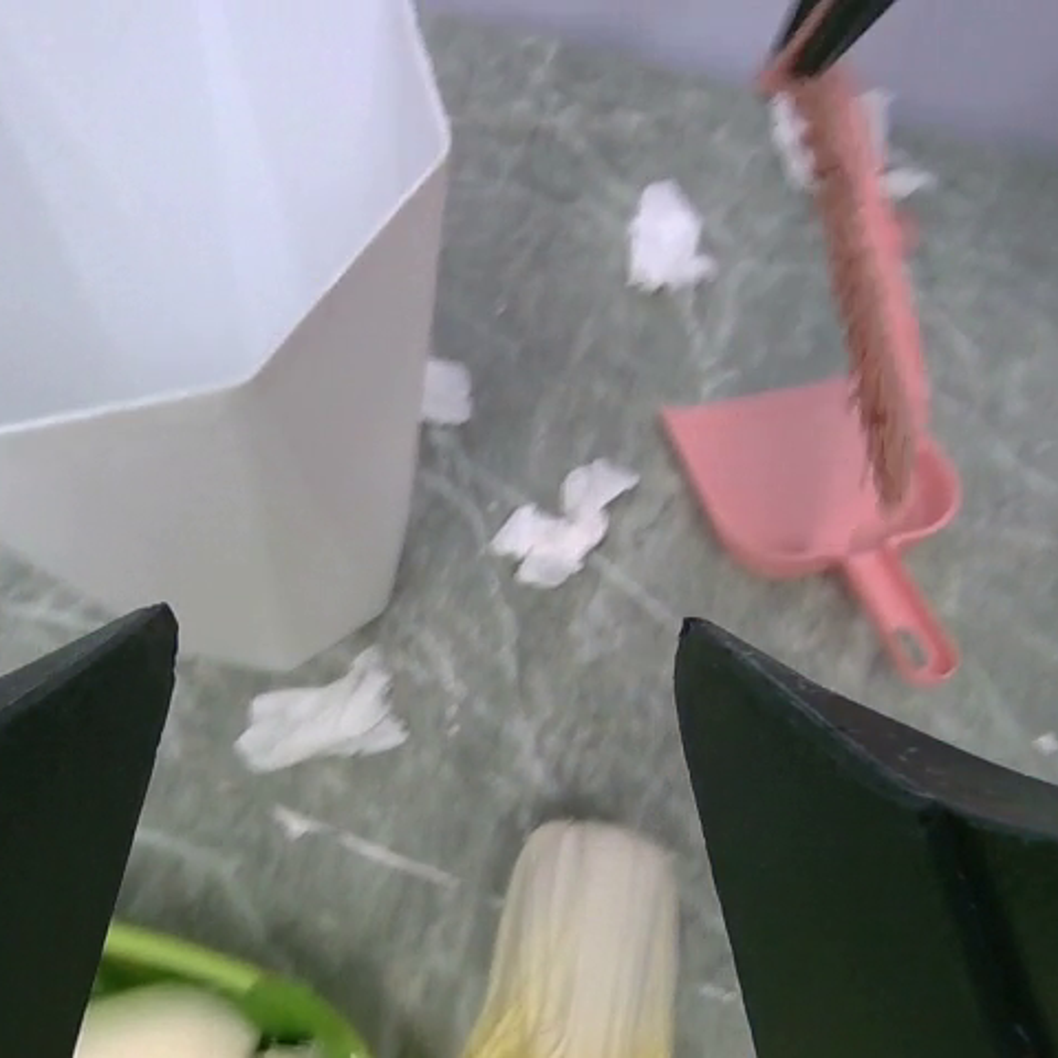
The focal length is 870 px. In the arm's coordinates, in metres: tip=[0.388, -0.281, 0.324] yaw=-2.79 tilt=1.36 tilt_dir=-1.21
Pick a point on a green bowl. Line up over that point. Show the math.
Green bowl: at (287, 1012)
Going straight down, the gripper lands at: (466, 858)
Offset right in the image ~ -0.065 m
Offset up in the image ~ -0.066 m
Image right, in the arm's axes = (cos(yaw), sin(yaw)) = (cos(-2.79), sin(-2.79)) = (-0.939, -0.344)
Image up, in the arm's axes = (-sin(yaw), cos(yaw)) = (0.344, -0.939)
Move = offset right * image right + offset up * image up = -0.065 * (-0.939, -0.344) + (-0.066) * (0.344, -0.939) = (0.038, 0.084) m
Target = tip + move = (0.388, -0.281) + (0.038, 0.084) = (0.426, -0.197) m
Length of the move = sqrt(0.038**2 + 0.084**2) = 0.092 m
Already lined up (within 0.02 m)? 0.092 >= 0.02, so no
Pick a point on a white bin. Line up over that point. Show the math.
White bin: at (95, 254)
Going straight down, the gripper lands at: (466, 858)
Offset right in the image ~ -0.168 m
Offset up in the image ~ 0.237 m
Image right, in the arm's axes = (cos(yaw), sin(yaw)) = (cos(-2.79), sin(-2.79)) = (-0.939, -0.344)
Image up, in the arm's axes = (-sin(yaw), cos(yaw)) = (0.344, -0.939)
Move = offset right * image right + offset up * image up = -0.168 * (-0.939, -0.344) + 0.237 * (0.344, -0.939) = (0.239, -0.165) m
Target = tip + move = (0.388, -0.281) + (0.239, -0.165) = (0.627, -0.446) m
Length of the move = sqrt(0.239**2 + (-0.165)**2) = 0.290 m
Already lined up (within 0.02 m)? 0.290 >= 0.02, so no
